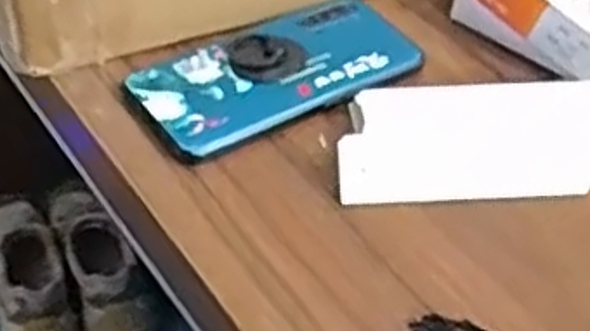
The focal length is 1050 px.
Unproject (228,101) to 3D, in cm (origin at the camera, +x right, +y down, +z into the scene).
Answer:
(-3.5, -3.4, 55.7)

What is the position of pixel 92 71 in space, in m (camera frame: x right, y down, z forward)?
(-0.113, -0.052, 0.585)

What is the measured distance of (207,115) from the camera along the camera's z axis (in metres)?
0.547

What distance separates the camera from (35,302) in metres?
1.292

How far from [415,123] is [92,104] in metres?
0.174

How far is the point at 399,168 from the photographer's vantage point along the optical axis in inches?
20.81

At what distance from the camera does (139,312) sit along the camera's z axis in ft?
4.335

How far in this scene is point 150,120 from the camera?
54.7cm

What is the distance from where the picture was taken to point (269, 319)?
0.468 m

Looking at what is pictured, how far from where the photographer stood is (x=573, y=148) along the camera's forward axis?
54.3 cm

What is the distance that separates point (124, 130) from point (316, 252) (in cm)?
12.8

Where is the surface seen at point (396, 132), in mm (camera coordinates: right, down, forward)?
(51, -16, 536)

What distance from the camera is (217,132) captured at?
543 mm

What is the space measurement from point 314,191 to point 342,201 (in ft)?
0.054

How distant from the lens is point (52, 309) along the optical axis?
1.300 meters
